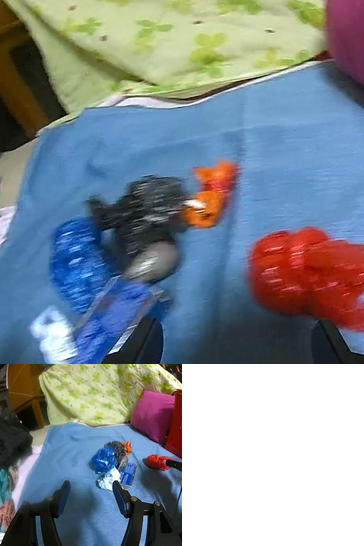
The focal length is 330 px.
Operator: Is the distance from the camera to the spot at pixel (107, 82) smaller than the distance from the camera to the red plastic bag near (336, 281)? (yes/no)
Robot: No.
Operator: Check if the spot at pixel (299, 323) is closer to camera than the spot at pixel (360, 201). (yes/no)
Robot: Yes.
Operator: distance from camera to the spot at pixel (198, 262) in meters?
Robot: 0.282 m.
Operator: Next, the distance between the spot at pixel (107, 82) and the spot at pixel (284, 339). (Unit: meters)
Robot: 0.951 m.
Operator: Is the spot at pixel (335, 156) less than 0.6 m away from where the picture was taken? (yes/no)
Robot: Yes.
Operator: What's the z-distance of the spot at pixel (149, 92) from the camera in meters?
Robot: 0.720 m.
